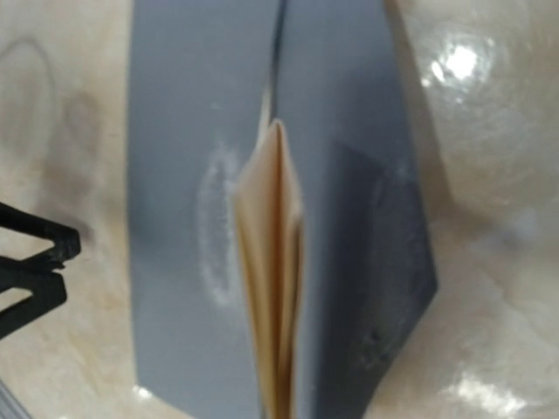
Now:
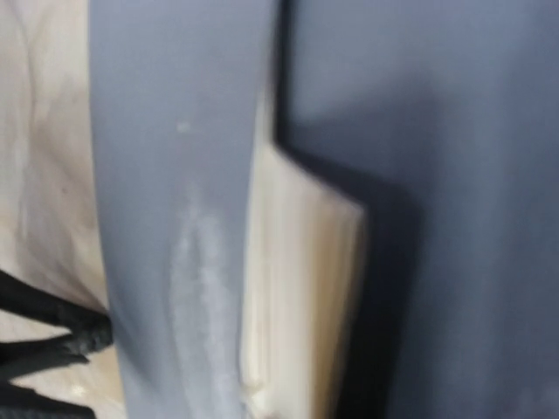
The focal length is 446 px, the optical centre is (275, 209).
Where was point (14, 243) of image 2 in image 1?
[55, 190]
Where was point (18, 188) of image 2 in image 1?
[66, 142]
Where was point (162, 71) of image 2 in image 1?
[195, 40]
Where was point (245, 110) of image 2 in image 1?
[248, 57]
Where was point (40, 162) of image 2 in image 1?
[90, 117]
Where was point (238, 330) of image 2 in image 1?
[238, 202]
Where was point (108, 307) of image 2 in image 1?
[138, 218]
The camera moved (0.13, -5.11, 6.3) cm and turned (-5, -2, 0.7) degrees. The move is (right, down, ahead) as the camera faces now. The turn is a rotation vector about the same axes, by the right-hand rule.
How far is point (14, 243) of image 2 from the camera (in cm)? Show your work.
Match in image 1: (55, 190)
Lens distortion: too large to triangulate
Depth ≈ 20.4 cm
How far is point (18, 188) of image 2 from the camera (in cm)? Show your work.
Match in image 1: (66, 142)
Lens distortion: too large to triangulate
Depth ≈ 18.7 cm
